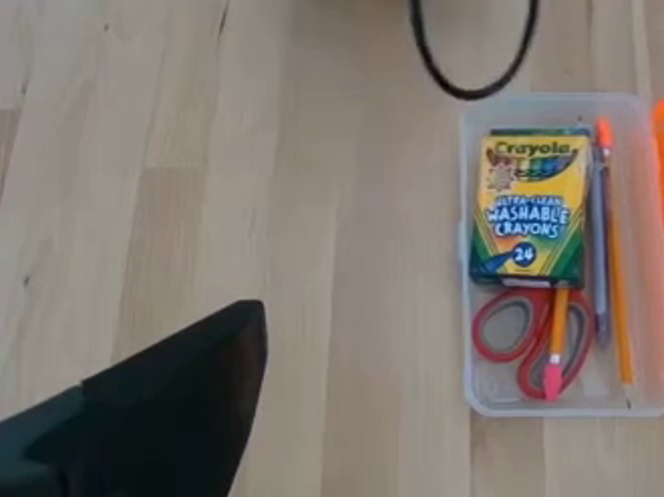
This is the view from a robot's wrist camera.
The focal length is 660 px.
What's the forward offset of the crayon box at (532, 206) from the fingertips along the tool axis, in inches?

Along the gripper's pointing direction, the crayon box at (532, 206) lies ahead of the fingertips by 11.9 inches.

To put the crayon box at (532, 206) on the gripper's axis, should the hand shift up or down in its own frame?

For pointing at the crayon box at (532, 206), the required vertical shift in the end effector's frame is down.

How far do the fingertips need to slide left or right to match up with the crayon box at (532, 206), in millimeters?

The lateral offset of the crayon box at (532, 206) from the gripper fingertips is 56 millimeters to the right.

